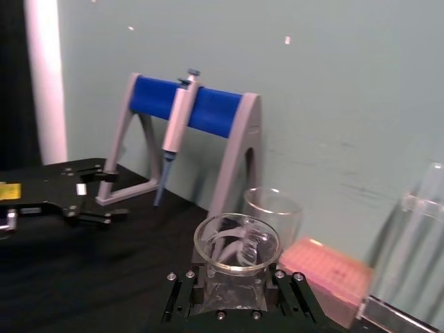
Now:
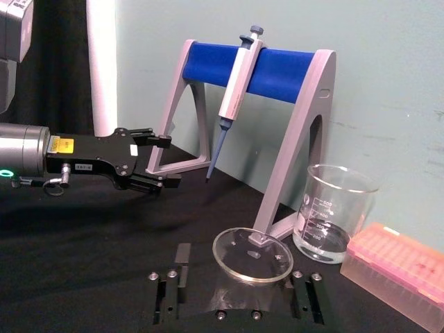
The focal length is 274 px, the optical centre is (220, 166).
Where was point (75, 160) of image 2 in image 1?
[22, 205]
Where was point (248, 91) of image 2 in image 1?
[189, 125]
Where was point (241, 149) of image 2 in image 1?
[189, 172]
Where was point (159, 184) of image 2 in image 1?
[107, 220]
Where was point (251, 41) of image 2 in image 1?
[189, 82]
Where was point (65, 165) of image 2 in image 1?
[12, 211]
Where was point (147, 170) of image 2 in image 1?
[98, 198]
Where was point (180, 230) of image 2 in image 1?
[131, 258]
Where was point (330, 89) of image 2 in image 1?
[258, 125]
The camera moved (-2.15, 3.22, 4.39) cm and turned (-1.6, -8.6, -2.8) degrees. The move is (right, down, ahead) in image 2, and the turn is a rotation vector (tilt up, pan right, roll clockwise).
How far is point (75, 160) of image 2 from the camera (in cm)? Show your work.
Same point in image 1: (22, 205)
Lens distortion: small
Without the rotation = (22, 205) rotated by (1.6, 8.6, 2.8) degrees = (78, 186)
Shift in y = 186 - 160 = 26 px
Pixels from centre = 186 - 166 = 20 px
Depth = (focal length × move down - pixels from centre × move ahead) / shift = (274 × 3.22 - 20 × 4.39) / 26 = (882.28 - 87.8) / 26 = 794.48 / 26 = 30.6 cm
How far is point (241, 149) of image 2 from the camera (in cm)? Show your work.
Same point in image 1: (189, 172)
Lens distortion: small
Without the rotation = (189, 172) rotated by (1.6, 8.6, 2.8) degrees = (230, 164)
Shift in y = 164 - 149 = 15 px
Pixels from centre = 164 - 166 = -2 px
Depth = (focal length × move down - pixels from centre × move ahead) / shift = (274 × 3.22 - (-2) × 4.39) / 15 = (882.28 - (-8.78)) / 15 = 891.06 / 15 = 59.4 cm
